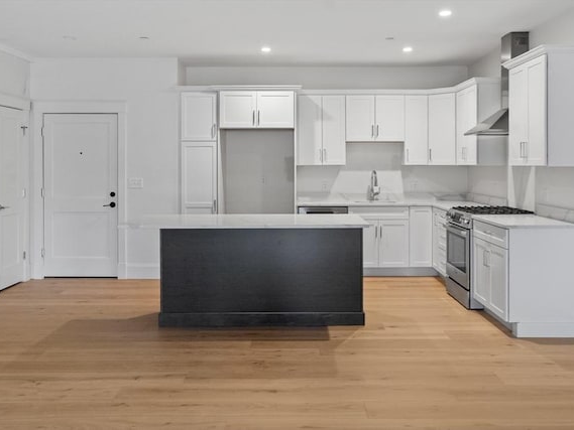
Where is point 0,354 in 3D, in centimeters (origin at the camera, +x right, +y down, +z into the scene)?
(-204, 100, 428)

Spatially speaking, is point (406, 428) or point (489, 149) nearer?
point (406, 428)

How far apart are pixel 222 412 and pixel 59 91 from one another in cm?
533

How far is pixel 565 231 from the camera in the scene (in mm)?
4571

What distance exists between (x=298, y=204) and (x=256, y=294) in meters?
2.34

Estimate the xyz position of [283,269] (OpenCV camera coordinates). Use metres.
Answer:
(-0.02, 0.45, 4.96)

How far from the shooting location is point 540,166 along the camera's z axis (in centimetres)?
515

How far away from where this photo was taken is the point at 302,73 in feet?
25.1

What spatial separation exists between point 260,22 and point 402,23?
129 centimetres

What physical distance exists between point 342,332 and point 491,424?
6.19 ft

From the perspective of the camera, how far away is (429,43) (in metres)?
6.32

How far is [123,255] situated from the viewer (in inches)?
288

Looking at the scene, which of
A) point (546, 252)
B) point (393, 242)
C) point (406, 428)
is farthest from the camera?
point (393, 242)

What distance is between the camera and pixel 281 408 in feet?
10.7

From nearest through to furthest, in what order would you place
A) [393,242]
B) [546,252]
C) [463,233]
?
[546,252] < [463,233] < [393,242]

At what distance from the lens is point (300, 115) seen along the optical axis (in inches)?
288

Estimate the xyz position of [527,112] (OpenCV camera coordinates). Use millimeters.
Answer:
(1996, -855, 4929)

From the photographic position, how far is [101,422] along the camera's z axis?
309 centimetres

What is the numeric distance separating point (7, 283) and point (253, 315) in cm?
338

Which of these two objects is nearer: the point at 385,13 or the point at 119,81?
the point at 385,13

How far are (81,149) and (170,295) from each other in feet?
10.3

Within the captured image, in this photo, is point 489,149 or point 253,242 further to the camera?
point 489,149

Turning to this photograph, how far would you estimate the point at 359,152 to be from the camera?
7681 mm
